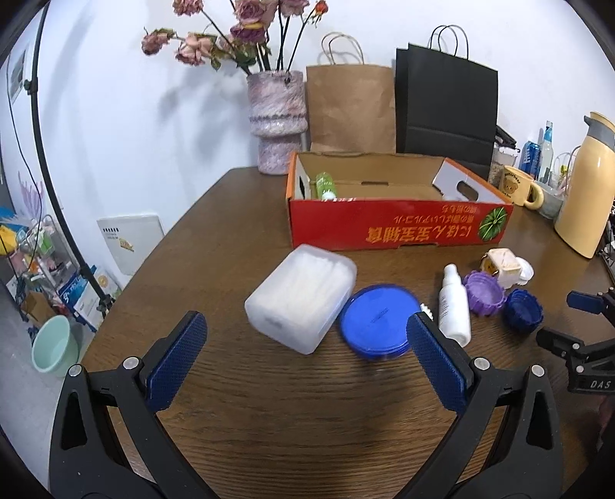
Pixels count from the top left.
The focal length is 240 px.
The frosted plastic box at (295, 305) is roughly 6.3 cm across.
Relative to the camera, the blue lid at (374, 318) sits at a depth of 17.0 cm.
